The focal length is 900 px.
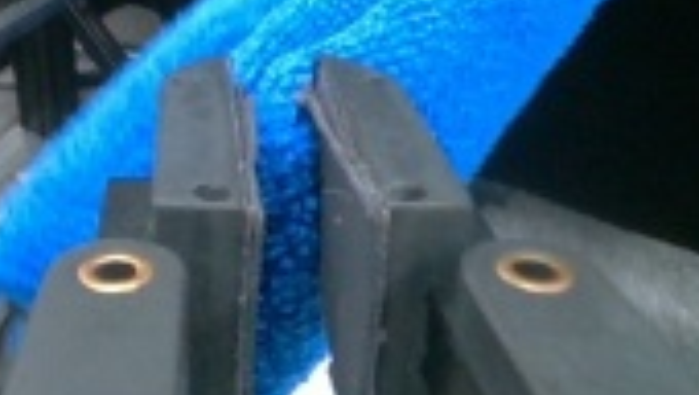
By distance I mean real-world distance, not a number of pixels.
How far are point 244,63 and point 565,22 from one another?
7.4cm

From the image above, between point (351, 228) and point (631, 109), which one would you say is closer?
point (351, 228)

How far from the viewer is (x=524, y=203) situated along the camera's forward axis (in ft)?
4.92

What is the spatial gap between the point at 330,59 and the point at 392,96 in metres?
0.01

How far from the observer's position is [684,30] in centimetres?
116.2

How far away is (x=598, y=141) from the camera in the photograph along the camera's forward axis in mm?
1326

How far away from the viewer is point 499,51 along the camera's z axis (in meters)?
0.14

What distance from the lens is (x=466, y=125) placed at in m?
0.14

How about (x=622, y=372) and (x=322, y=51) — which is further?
(x=322, y=51)

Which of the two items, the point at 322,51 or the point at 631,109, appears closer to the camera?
the point at 322,51

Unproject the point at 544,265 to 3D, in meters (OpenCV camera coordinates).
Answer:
(0.014, 0.005, 0.073)

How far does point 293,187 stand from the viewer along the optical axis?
0.323 ft

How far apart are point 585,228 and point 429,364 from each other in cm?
141.9

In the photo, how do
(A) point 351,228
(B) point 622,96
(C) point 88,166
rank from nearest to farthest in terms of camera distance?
(A) point 351,228
(C) point 88,166
(B) point 622,96

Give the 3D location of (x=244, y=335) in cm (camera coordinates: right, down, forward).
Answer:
(-0.9, 1.2, 8.1)

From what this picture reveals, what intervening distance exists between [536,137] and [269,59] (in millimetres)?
1293

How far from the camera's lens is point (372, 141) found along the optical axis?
0.284 feet

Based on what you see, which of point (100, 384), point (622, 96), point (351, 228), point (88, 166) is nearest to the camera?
point (100, 384)

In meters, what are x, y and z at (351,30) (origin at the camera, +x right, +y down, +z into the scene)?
(0.000, -0.022, 0.117)

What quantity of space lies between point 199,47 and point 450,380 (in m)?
0.07

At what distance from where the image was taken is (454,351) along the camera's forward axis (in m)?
0.07

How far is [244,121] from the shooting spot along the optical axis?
0.09 metres
